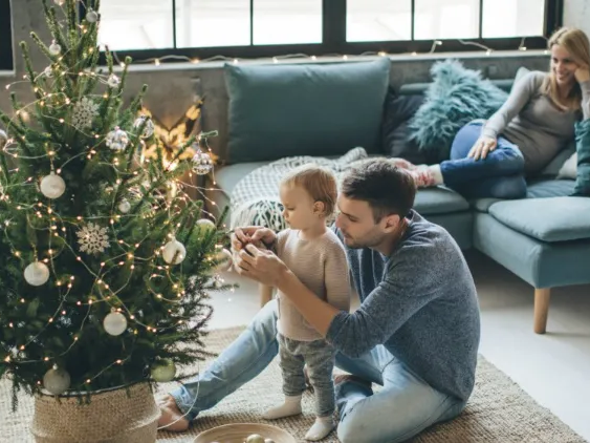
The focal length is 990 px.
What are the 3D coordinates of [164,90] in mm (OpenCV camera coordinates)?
(-604, -601, 4601)

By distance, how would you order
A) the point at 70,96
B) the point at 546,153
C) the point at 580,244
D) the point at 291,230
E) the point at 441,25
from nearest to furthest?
the point at 70,96, the point at 291,230, the point at 580,244, the point at 546,153, the point at 441,25

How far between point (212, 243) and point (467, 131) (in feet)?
6.67

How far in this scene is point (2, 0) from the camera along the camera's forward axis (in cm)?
447

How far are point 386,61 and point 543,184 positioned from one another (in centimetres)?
100

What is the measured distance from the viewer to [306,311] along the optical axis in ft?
8.40

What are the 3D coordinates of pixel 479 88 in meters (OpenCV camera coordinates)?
(0.84, -0.60, 4.50)

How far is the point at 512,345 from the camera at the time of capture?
350 centimetres

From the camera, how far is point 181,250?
2311 millimetres

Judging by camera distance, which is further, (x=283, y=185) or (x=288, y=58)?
(x=288, y=58)

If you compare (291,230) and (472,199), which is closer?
(291,230)

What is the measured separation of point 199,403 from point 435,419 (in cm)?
67

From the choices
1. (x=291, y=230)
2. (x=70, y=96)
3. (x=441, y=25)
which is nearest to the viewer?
(x=70, y=96)

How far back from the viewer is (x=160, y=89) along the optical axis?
4.60 m

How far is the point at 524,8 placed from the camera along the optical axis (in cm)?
519

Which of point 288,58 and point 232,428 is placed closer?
point 232,428

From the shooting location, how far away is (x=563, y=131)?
4.28 meters

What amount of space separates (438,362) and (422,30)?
276 cm

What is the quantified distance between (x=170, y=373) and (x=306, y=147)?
233 cm

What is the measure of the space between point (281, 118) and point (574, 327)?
5.34 ft

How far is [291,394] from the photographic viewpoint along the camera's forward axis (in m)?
2.84

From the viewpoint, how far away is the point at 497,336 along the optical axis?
359cm

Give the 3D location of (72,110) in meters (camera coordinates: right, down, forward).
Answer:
(-0.50, -0.25, 2.25)
